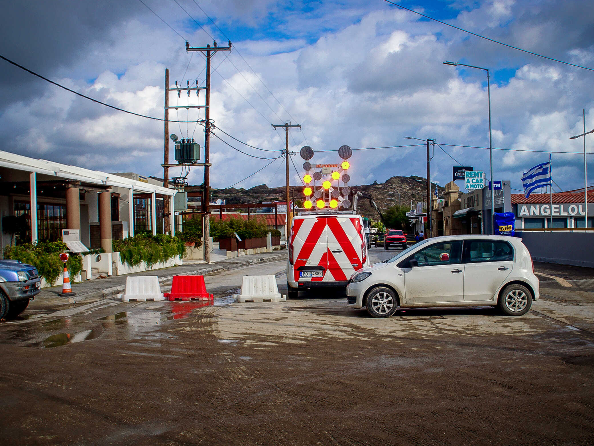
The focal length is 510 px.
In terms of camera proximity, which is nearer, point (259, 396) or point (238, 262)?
point (259, 396)

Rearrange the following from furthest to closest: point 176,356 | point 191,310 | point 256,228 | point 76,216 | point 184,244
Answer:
point 256,228
point 184,244
point 76,216
point 191,310
point 176,356

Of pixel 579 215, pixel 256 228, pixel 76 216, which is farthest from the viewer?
pixel 256 228

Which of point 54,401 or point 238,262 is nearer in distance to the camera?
point 54,401

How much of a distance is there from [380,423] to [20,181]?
1764 cm

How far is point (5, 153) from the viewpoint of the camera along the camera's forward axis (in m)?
15.8

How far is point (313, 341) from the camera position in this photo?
772 centimetres

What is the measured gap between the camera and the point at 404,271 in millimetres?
9682

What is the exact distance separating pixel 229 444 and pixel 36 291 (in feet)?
27.4

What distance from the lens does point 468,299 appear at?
31.4 ft

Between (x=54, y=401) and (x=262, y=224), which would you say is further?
(x=262, y=224)

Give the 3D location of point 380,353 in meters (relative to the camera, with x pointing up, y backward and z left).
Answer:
(-1.74, -6.84, -1.11)

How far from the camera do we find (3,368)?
6418mm

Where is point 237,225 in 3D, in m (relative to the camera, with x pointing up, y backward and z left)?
(-0.19, -42.53, 4.90)

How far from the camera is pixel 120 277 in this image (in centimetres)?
1923

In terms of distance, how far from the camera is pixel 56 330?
9.16m

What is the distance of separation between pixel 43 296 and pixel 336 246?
7.97m

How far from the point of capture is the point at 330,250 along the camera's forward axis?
12392 millimetres

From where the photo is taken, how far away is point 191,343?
769cm

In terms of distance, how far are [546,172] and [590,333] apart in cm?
2360

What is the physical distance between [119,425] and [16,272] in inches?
278

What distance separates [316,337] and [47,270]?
10829 millimetres

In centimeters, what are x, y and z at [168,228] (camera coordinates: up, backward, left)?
(-32, -2984, 747)
